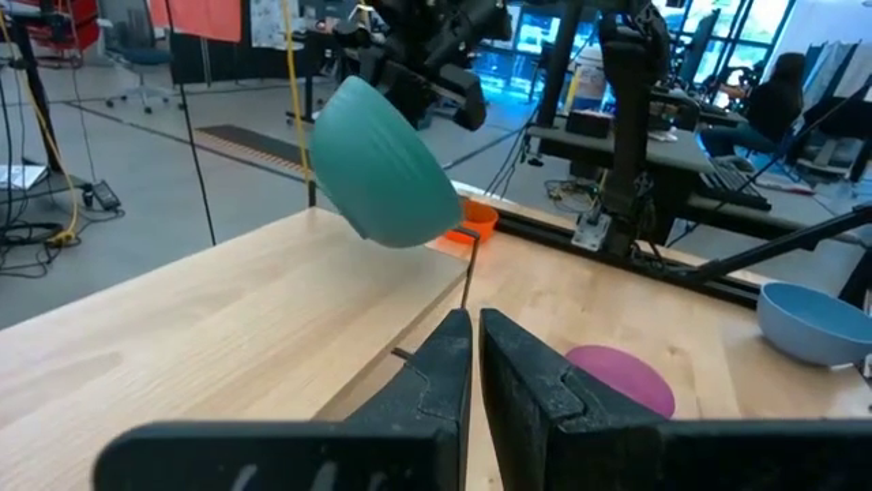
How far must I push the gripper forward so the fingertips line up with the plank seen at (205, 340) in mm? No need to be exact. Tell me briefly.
Still 151 mm.
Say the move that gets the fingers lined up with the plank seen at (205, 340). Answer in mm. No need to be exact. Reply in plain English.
164 mm to the left and 97 mm down to line up with the plank seen at (205, 340).
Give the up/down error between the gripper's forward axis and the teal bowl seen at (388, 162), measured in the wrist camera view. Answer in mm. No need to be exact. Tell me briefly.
9 mm up relative to the gripper axis.
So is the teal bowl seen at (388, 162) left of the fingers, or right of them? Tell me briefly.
I'm going with left.
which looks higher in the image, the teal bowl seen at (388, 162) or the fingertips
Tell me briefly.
The teal bowl seen at (388, 162) is higher in the image.
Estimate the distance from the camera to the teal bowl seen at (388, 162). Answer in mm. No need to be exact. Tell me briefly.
299 mm or so.
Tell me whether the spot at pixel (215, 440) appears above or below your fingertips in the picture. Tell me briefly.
The spot at pixel (215, 440) appears below the fingertips in the picture.
